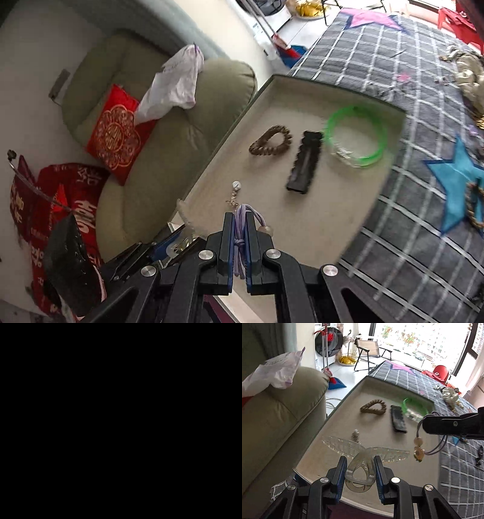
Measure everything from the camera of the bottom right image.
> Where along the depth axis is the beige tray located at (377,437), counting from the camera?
20 centimeters
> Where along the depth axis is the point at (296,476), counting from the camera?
14 centimeters
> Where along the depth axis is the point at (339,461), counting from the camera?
10 centimeters
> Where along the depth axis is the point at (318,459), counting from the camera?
15 centimeters
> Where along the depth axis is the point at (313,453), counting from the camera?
15 centimeters
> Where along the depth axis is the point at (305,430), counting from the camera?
43 centimeters
